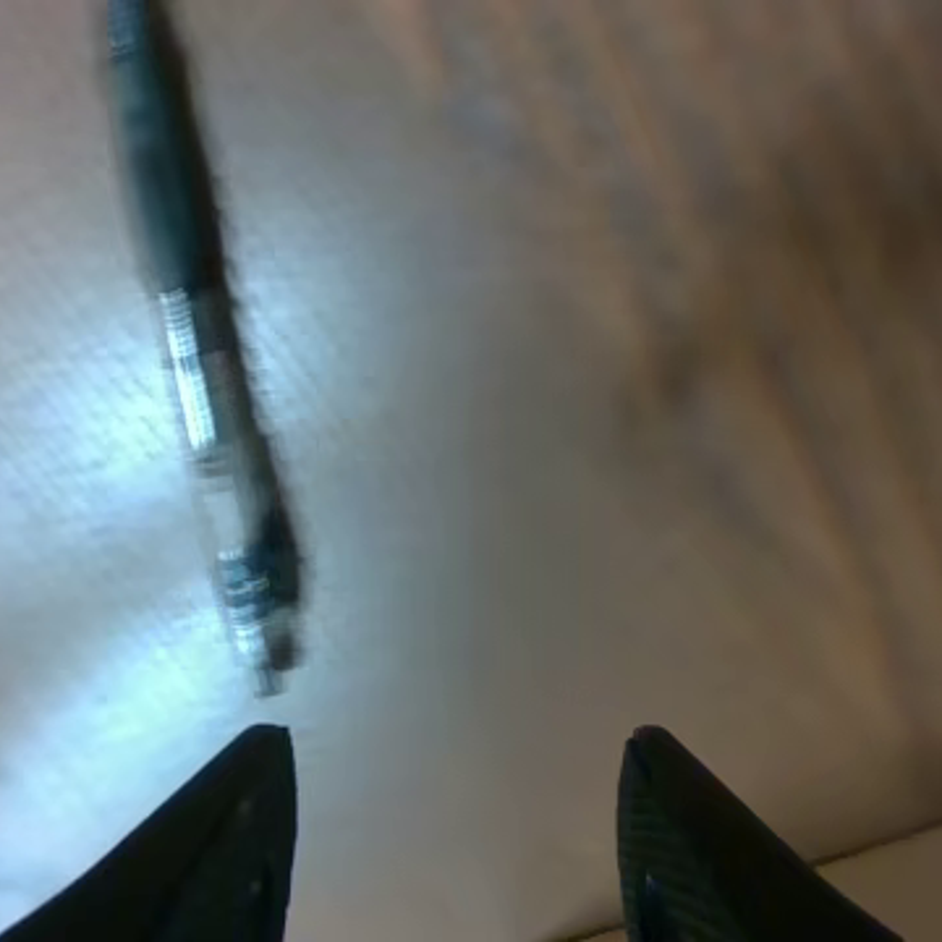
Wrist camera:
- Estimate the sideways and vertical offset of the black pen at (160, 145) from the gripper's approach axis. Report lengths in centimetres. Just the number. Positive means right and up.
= [-5.1, 5.8]
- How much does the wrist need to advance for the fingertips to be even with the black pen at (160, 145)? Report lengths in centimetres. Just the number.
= 9.1
